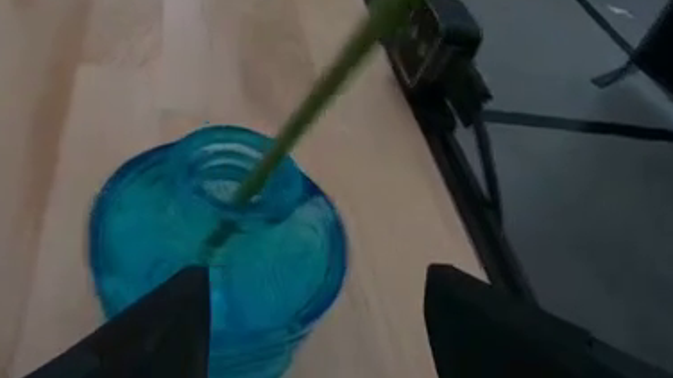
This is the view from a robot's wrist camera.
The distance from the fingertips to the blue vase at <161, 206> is 53 mm.
